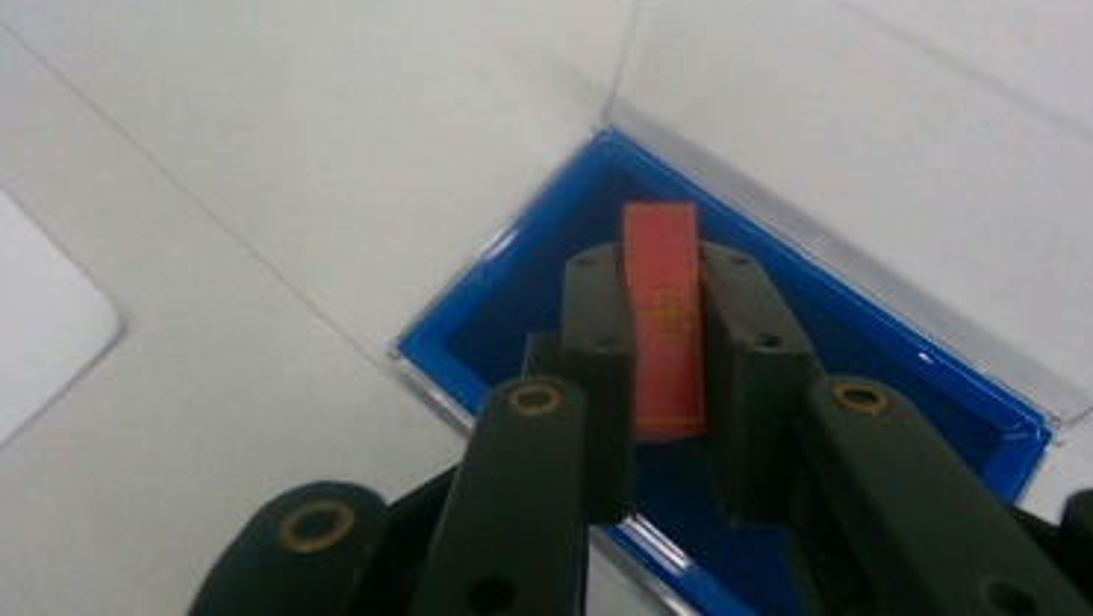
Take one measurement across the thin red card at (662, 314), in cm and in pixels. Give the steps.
True size ≈ 3.7 cm
Endpoints: (659, 201), (666, 439)
Apparent size = sqrt((666 - 659)^2 + (439 - 201)^2) = 238 px
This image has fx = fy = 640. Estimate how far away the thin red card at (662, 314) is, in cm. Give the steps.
Depth = focal length * true size / apparent size = 640 * 3.7 / 238 = 9.9 cm
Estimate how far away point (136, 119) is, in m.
0.204
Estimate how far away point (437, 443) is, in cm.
16.3
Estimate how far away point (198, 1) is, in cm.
22.3
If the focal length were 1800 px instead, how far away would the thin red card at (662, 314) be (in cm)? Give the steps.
Depth = focal length * true size / apparent size = 1800 * 3.7 / 238 = 28.0 cm
